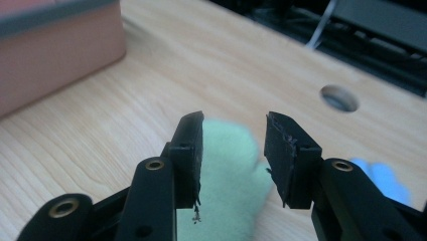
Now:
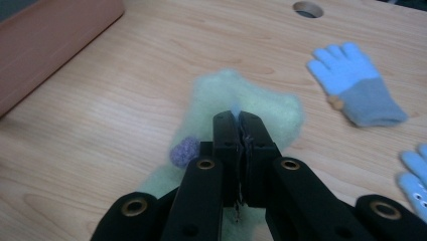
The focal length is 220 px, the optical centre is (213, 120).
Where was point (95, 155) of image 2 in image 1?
out of view
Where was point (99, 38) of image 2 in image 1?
[80, 82]
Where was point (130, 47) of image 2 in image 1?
[107, 102]
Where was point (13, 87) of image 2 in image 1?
out of view
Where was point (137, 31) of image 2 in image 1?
[125, 83]
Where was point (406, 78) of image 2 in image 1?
out of view
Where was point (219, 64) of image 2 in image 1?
hidden
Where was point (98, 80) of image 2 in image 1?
[47, 138]
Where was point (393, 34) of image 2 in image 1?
out of view
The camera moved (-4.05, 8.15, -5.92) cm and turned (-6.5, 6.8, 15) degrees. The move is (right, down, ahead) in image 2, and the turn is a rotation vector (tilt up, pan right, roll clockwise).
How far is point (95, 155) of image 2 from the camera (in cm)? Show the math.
In image 1: out of view, so can't triangulate
Depth ≈ 19.7 cm
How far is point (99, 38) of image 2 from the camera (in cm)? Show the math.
In image 1: (80, 82)
Lens distortion: small
Corrected for the turn = (80, 82) rotated by (6.5, -6.8, -15) degrees = (29, 95)
Disparity in x = 29 - 99 = -70 px
Pixels from centre = 29 - 213 = -184 px
Depth = (focal length * move right - pixels from centre * move ahead) / disparity = (220 * (-4.05) - (-184) * (-5.92)) / (-70) = (-891 - 1089.28) / (-70) = -1980.28 / (-70) = 28.3 cm
